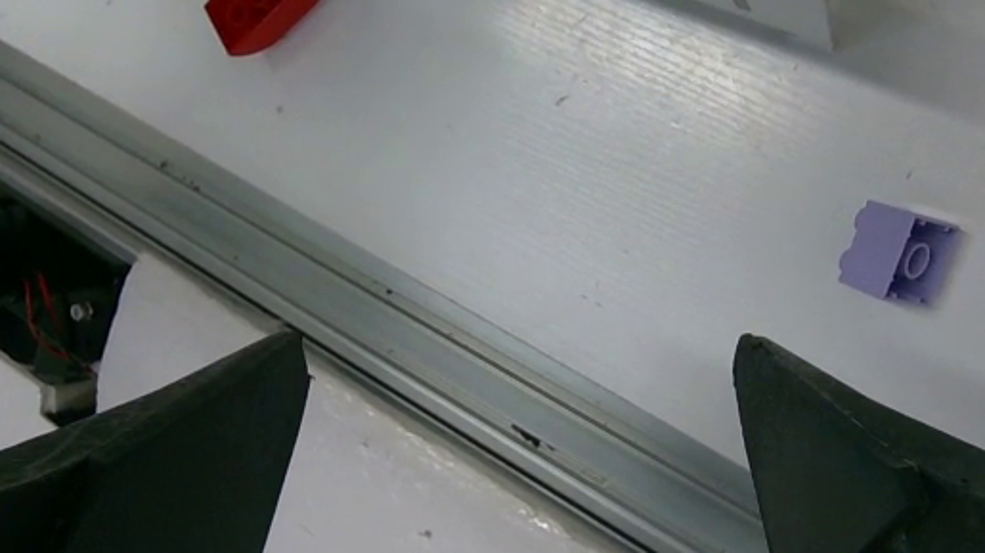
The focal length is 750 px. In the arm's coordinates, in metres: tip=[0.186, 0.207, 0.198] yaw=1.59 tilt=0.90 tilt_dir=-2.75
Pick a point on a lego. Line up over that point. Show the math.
Lego: pixel (901, 251)
Where the gripper would land: (715, 280)
Gap right in the image ~ 0.070 m
Gap up in the image ~ 0.016 m
Image right, in the arm's axes = (cos(yaw), sin(yaw)) = (cos(1.59), sin(1.59)) = (-0.019, 1.000)
Image up, in the arm's axes = (-sin(yaw), cos(yaw)) = (-1.000, -0.019)
Move = gap right * image right + gap up * image up = 0.070 * (-0.019, 1.000) + 0.016 * (-1.000, -0.019) = (-0.017, 0.070) m
New position = tip + move = (0.186, 0.207) + (-0.017, 0.070) = (0.169, 0.277) m
Length of the move = sqrt((-0.017)**2 + 0.070**2) = 0.072 m
Lined up before moving (within 0.02 m)? 0.072 >= 0.02, so no
